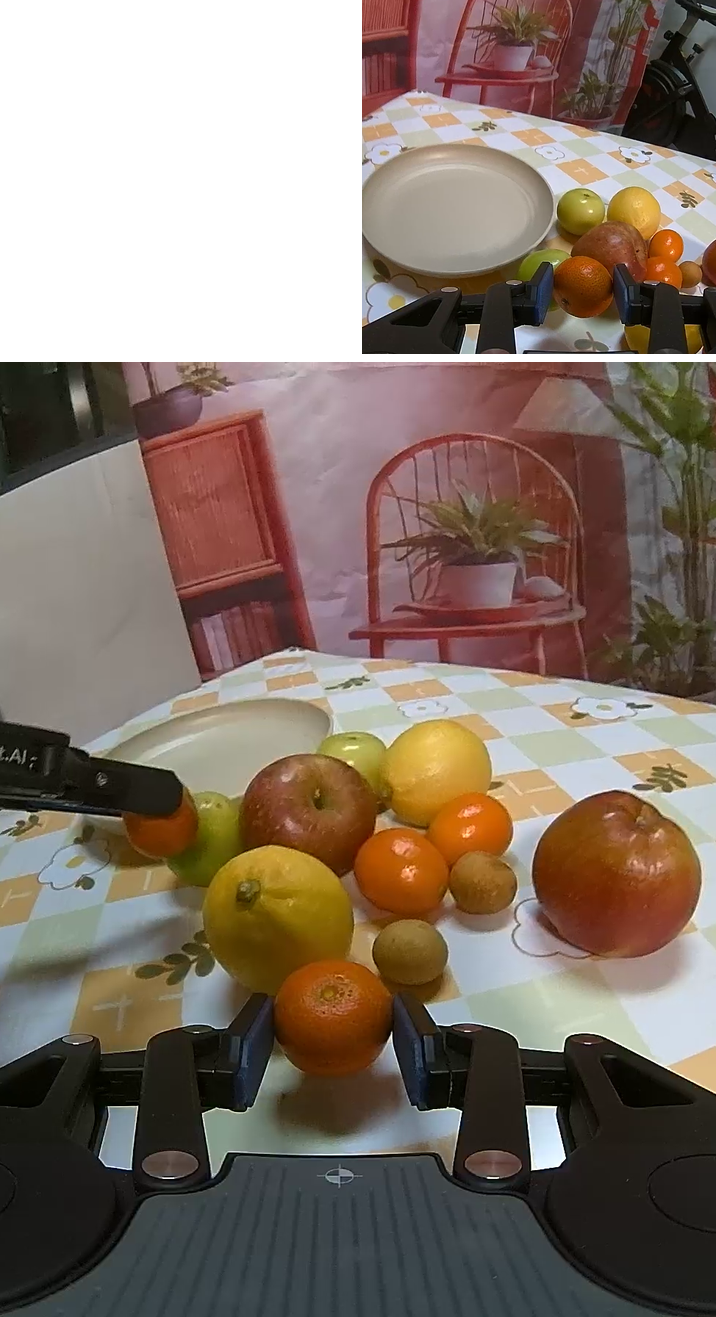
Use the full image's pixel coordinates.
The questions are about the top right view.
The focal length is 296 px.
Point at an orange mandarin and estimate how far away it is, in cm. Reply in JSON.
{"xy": [584, 286], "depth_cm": 14.9}
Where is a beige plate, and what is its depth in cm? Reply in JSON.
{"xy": [391, 233], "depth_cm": 22.1}
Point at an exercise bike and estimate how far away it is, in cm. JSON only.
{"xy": [692, 90], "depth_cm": 126.4}
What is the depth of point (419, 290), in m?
0.20
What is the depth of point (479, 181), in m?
0.32
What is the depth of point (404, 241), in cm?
22.2
